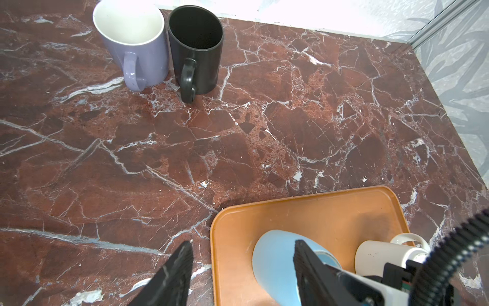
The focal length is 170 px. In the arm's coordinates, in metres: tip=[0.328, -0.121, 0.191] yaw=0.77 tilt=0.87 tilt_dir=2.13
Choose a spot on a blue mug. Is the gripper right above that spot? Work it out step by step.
Blue mug: pixel (274, 269)
Going straight down, the gripper lands at: (213, 235)
Gap right in the image ≈ 0.063 m
Gap up in the image ≈ -0.031 m
Image right, in the arm's axes = (cos(yaw), sin(yaw)) = (cos(0.77), sin(0.77)) = (0.718, 0.696)
Image up, in the arm's axes = (-sin(yaw), cos(yaw)) = (-0.696, 0.718)
Move = gap right × image right + gap up × image up = 0.063 × (0.718, 0.696) + (-0.031) × (-0.696, 0.718) = (0.067, 0.022) m
New position = tip + move = (0.328, -0.121) + (0.067, 0.022) = (0.395, -0.099) m
Length of the move = √(0.067² + 0.022²) = 0.071 m
Lined up (within 0.02 m)? 0.071 ≥ 0.02, so no
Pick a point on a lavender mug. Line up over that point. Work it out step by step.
Lavender mug: pixel (128, 21)
Going straight down, the gripper lands at: (213, 235)
Gap right in the image ≈ -0.154 m
Gap up in the image ≈ 0.289 m
Image right, in the arm's axes = (cos(yaw), sin(yaw)) = (cos(0.77), sin(0.77)) = (0.718, 0.696)
Image up, in the arm's axes = (-sin(yaw), cos(yaw)) = (-0.696, 0.718)
Move = gap right × image right + gap up × image up = -0.154 × (0.718, 0.696) + 0.289 × (-0.696, 0.718) = (-0.312, 0.100) m
New position = tip + move = (0.328, -0.121) + (-0.312, 0.100) = (0.016, -0.021) m
Length of the move = √((-0.312)² + 0.100²) = 0.328 m
Already lined up (within 0.02 m)? 0.328 ≥ 0.02, so no
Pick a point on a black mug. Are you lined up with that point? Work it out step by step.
Black mug: pixel (196, 31)
Going straight down, the gripper lands at: (213, 235)
Gap right in the image ≈ -0.053 m
Gap up in the image ≈ 0.295 m
Image right, in the arm's axes = (cos(yaw), sin(yaw)) = (cos(0.77), sin(0.77)) = (0.718, 0.696)
Image up, in the arm's axes = (-sin(yaw), cos(yaw)) = (-0.696, 0.718)
Move = gap right × image right + gap up × image up = -0.053 × (0.718, 0.696) + 0.295 × (-0.696, 0.718) = (-0.243, 0.175) m
New position = tip + move = (0.328, -0.121) + (-0.243, 0.175) = (0.085, 0.054) m
Length of the move = √((-0.243)² + 0.175²) = 0.299 m
Lined up (within 0.02 m)? 0.299 ≥ 0.02, so no
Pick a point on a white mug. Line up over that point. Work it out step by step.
White mug: pixel (376, 253)
Going straight down, the gripper lands at: (213, 235)
Gap right in the image ≈ 0.257 m
Gap up in the image ≈ -0.028 m
Image right, in the arm's axes = (cos(yaw), sin(yaw)) = (cos(0.77), sin(0.77)) = (0.718, 0.696)
Image up, in the arm's axes = (-sin(yaw), cos(yaw)) = (-0.696, 0.718)
Move = gap right × image right + gap up × image up = 0.257 × (0.718, 0.696) + (-0.028) × (-0.696, 0.718) = (0.204, 0.159) m
New position = tip + move = (0.328, -0.121) + (0.204, 0.159) = (0.532, 0.038) m
Length of the move = √(0.204² + 0.159²) = 0.259 m
Already lined up (within 0.02 m)? 0.259 ≥ 0.02, so no
